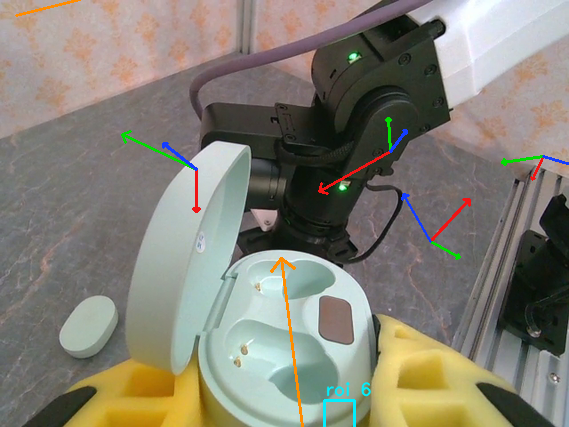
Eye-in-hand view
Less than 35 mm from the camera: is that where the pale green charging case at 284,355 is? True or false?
False
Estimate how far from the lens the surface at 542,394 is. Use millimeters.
It's 368 mm away.
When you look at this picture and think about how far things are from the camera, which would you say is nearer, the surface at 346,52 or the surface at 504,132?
The nearer one is the surface at 346,52.
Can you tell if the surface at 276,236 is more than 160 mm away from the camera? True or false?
True
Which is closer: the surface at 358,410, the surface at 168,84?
The surface at 358,410 is closest.
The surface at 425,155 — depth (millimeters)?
Maybe 662 mm.
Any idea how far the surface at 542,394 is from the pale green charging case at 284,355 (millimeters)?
Approximately 431 mm.
